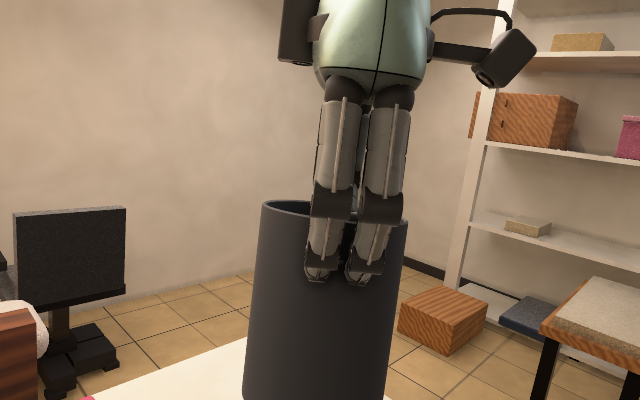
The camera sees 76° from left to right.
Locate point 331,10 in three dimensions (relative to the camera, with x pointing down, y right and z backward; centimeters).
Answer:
(-8.6, 0.5, -18.5)

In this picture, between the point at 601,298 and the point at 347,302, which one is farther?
the point at 601,298

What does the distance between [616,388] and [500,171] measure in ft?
5.574

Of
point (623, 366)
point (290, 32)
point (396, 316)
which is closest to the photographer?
point (290, 32)

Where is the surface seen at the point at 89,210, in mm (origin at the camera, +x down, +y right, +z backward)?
(44, -970, -1709)

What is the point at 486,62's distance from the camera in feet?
0.667

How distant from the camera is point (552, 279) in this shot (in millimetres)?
3183

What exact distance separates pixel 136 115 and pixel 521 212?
294.9cm

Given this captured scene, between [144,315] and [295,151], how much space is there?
5.687 ft

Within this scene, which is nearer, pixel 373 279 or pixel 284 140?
pixel 373 279

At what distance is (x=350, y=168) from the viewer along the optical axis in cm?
18.5

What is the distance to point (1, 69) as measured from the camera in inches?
77.63

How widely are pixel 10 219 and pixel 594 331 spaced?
290.8 cm

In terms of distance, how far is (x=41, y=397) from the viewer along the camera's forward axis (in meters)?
1.789

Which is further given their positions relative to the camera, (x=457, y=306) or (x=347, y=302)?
(x=457, y=306)

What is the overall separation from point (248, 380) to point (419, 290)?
3.421 metres

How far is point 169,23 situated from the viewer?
8.185ft

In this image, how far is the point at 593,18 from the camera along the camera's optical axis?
2.895 metres

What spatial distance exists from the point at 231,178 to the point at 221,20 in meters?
1.103

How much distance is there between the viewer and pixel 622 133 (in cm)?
243.4

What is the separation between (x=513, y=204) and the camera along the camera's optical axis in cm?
334.7

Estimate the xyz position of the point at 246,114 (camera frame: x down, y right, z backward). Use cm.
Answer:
(-64.3, -55.2, -305.3)

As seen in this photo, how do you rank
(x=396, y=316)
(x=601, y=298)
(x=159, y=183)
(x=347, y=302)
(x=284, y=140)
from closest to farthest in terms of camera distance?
(x=347, y=302), (x=601, y=298), (x=159, y=183), (x=396, y=316), (x=284, y=140)
